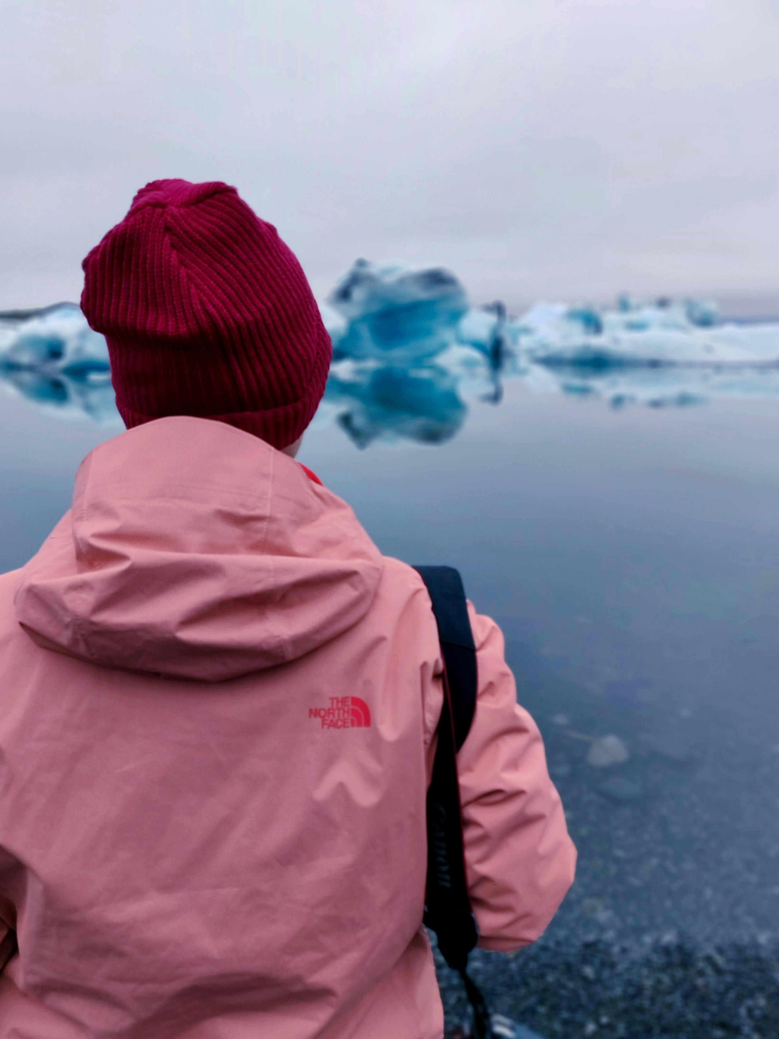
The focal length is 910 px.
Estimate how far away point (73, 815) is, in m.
0.866
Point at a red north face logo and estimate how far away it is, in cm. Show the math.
Pixel: (343, 713)
Edges: (309, 714), (370, 713)
Span in the image = √((370 − 309)² + (714 − 713)²) = 61 px
Physical span ≈ 6.0 cm
Depth = focal length × physical span ÷ span in the image = 910 × 6.0 ÷ 61 = 89.5 cm
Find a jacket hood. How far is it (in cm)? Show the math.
Pixel: (195, 556)
Edges: (24, 568), (376, 550)
Span in the image = √((376 − 24)² + (568 − 550)²) = 352 px
Physical span ≈ 32.3 cm
Depth = focal length × physical span ÷ span in the image = 910 × 32.3 ÷ 352 = 83.5 cm
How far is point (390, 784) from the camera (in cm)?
92.0
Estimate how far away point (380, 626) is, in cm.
90.9
